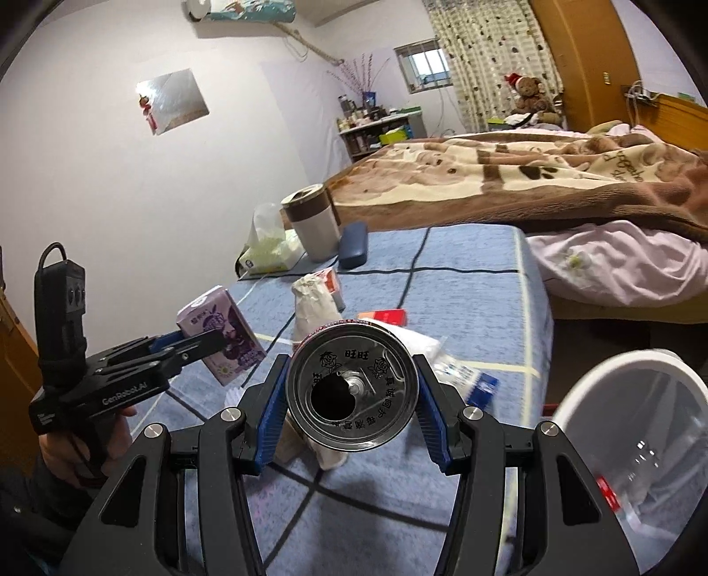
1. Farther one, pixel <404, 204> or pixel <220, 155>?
Pixel <220, 155>
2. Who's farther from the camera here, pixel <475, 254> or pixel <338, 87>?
Pixel <338, 87>
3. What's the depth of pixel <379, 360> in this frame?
11 cm
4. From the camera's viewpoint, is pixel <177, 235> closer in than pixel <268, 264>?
No
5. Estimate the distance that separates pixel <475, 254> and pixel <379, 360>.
33 cm
